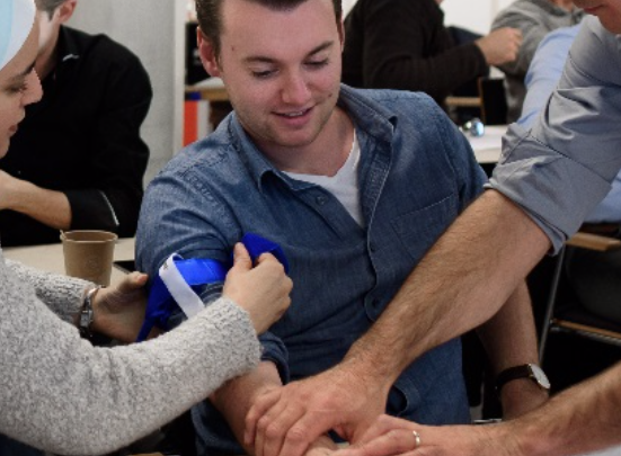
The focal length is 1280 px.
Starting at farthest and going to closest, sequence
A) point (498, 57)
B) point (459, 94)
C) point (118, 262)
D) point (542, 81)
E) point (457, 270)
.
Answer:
1. point (459, 94)
2. point (498, 57)
3. point (542, 81)
4. point (118, 262)
5. point (457, 270)

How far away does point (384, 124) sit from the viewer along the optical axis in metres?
2.32

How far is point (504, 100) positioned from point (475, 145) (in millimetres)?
1051

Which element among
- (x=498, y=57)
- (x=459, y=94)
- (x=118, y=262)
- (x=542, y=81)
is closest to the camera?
(x=118, y=262)

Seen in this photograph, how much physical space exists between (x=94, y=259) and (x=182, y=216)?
56 cm

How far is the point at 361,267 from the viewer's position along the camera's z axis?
222 cm

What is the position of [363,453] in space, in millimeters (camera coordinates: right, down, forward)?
(67, 285, 1637)

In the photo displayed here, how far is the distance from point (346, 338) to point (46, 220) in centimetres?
130

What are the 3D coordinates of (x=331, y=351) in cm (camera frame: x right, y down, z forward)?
(4, 21, 220)

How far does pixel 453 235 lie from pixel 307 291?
0.27m

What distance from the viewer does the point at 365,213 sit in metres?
2.24

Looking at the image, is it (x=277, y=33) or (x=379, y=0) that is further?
(x=379, y=0)

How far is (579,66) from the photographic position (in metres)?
2.30

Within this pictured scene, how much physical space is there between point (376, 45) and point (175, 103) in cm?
129

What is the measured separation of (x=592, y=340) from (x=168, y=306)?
241cm

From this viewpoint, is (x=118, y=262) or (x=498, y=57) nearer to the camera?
(x=118, y=262)

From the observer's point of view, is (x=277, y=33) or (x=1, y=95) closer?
(x=1, y=95)

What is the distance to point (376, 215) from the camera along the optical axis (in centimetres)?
225

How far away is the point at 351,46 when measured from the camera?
229 inches

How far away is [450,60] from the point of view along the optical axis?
5470mm

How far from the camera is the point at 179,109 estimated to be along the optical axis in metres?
6.45

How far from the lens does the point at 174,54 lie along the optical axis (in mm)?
6281

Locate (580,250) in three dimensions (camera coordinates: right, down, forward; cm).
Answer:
(85, 7, 406)
